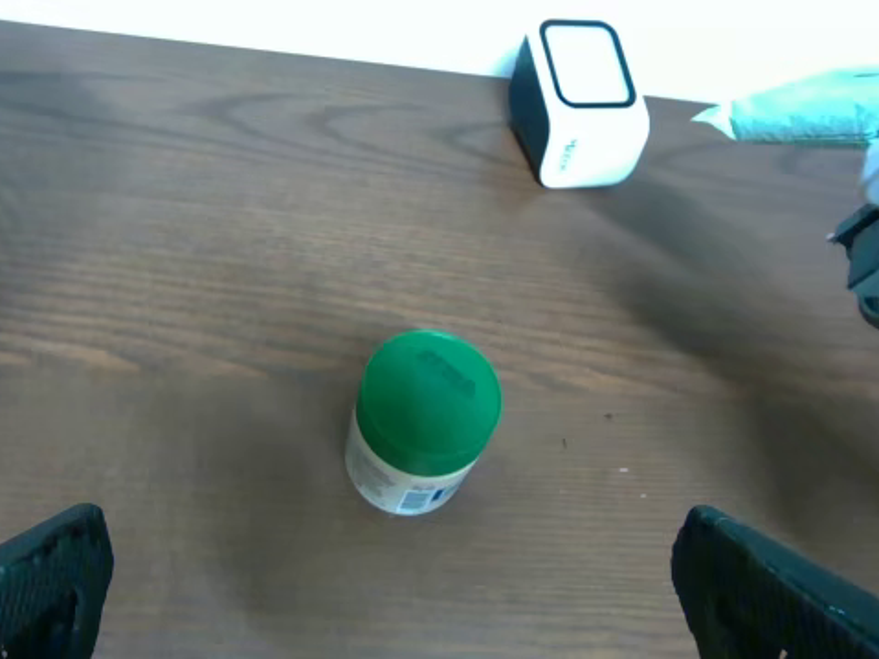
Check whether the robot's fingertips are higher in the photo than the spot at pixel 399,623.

Yes.

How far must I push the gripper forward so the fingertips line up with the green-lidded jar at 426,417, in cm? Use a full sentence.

Depth-wise, along the approach, the green-lidded jar at 426,417 lies in front of the fingers by 15.0 cm.

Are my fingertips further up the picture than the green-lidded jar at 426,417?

No.

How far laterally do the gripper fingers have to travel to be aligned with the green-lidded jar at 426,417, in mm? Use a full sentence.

The lateral move that lines the hand up with the green-lidded jar at 426,417 is 17 mm to the right.

